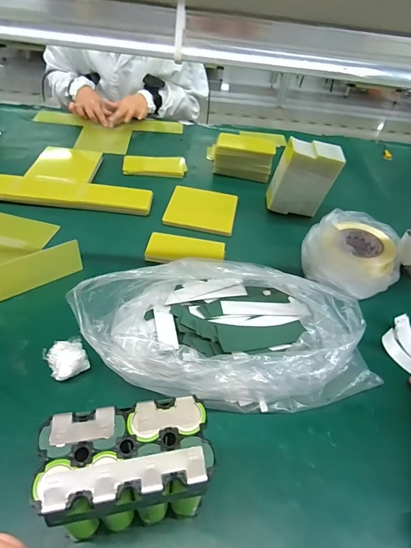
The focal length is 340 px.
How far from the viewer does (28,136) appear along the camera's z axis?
3.064 ft

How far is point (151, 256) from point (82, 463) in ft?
1.325

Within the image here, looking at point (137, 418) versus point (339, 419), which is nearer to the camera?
point (137, 418)

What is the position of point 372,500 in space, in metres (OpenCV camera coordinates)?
(0.188, 0.256, 0.390)

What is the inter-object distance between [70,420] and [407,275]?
618 mm

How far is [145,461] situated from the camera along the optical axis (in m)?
0.270

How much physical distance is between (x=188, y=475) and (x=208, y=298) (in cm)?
28.5

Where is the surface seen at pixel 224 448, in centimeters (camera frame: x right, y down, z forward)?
(2.3, 20.7, 40.9)

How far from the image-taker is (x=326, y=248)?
1.961 ft

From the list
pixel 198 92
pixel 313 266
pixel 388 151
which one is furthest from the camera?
pixel 198 92

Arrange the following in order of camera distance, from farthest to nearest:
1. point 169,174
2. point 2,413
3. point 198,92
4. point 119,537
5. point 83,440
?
point 198,92 → point 169,174 → point 2,413 → point 119,537 → point 83,440

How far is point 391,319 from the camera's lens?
55.0 cm

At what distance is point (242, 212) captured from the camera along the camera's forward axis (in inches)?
30.08

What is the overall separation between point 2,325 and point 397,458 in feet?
1.843

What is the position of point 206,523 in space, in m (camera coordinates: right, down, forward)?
(0.002, 0.264, 0.365)

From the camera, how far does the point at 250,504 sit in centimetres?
37.6

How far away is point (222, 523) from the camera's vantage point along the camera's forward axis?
364mm

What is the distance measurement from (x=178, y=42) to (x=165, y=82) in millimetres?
861

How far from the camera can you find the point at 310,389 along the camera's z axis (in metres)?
0.446

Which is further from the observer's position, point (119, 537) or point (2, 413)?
point (2, 413)

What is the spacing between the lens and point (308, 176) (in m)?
0.700

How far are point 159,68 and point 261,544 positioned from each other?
1.121 metres

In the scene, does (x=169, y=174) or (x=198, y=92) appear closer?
(x=169, y=174)
